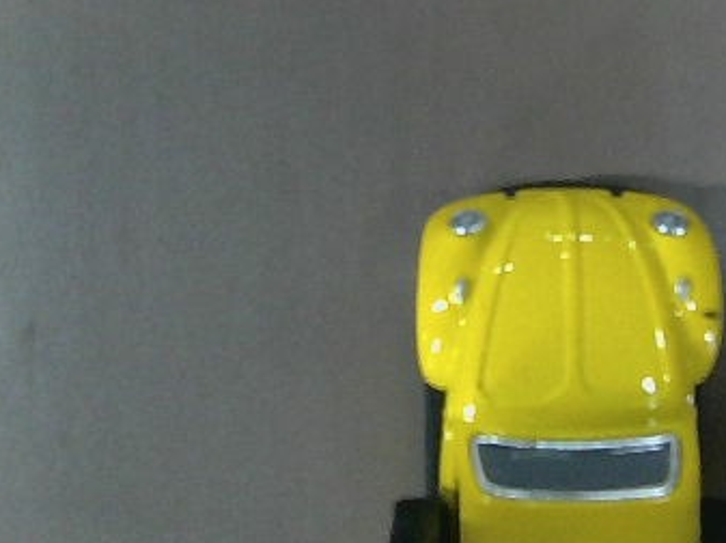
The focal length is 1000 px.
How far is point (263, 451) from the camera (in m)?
0.176
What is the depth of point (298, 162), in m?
0.173
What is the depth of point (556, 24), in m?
0.171
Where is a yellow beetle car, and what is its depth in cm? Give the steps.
Position in the image: (567, 298)
Edge pixels: (440, 447), (696, 447)
Size in pixels = 696 - 440 = 256 px
Actual size ≈ 3.7 cm
Distance from the camera = focal length · actual size / size in pixels = 1000 · 3.7 / 256 = 14.5 cm
